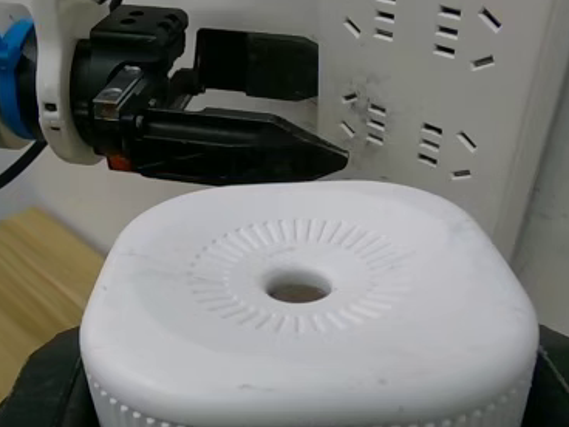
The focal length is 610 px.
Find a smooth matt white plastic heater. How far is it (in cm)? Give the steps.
Position in the image: (310, 353)
Edges: (96, 406), (523, 406)
Apparent size = 523 - 96 = 427 px
True size: about 4.8 cm
Depth = focal length * true size / apparent size = 610 * 4.8 / 427 = 6.9 cm
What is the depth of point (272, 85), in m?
0.281
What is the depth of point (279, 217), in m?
0.096
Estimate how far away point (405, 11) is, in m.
0.211
